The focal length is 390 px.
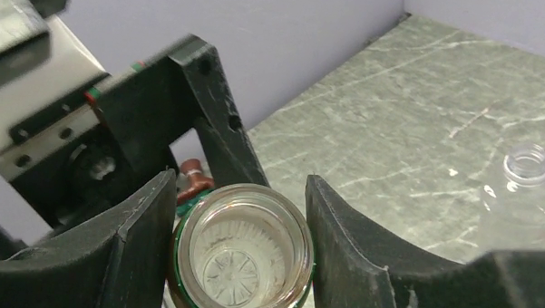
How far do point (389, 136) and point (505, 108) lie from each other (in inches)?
6.84

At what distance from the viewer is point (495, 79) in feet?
2.12

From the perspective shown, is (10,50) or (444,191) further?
(444,191)

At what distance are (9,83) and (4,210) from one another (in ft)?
1.90

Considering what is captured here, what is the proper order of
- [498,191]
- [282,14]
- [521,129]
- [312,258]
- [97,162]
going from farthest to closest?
[282,14]
[521,129]
[498,191]
[97,162]
[312,258]

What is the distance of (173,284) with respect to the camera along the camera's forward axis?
11.3cm

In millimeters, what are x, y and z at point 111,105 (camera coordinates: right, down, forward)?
(-72, -22, 171)

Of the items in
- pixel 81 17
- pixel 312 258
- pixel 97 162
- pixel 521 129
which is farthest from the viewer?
pixel 521 129

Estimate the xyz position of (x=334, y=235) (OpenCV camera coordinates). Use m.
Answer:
(0.014, 0.018, 0.092)

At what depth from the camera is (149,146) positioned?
0.641 ft

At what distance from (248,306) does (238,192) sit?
1.25 inches

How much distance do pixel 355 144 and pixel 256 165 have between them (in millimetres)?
466

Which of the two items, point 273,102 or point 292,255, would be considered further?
point 273,102

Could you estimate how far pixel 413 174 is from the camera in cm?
58.1

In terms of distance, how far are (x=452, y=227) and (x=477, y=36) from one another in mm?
400

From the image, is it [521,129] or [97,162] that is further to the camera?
[521,129]

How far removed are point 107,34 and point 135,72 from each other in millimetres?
448

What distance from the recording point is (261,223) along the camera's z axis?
0.386ft

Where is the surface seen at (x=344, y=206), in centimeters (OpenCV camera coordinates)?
(2.0, 1.4, 11.0)

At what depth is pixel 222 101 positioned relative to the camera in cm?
19.5

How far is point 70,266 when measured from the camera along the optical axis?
62mm

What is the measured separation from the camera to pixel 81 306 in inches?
2.48

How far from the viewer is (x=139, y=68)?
0.572 ft
